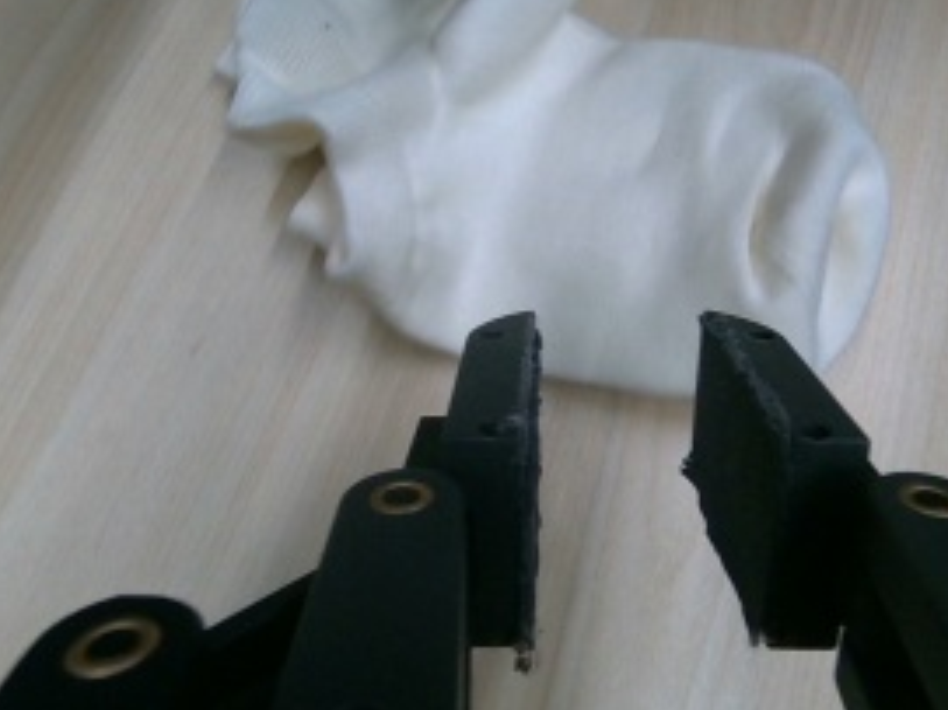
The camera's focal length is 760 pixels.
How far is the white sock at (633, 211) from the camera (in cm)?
16.7
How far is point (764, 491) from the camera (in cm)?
7.9
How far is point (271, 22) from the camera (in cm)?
16.4
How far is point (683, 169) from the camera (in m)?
0.175
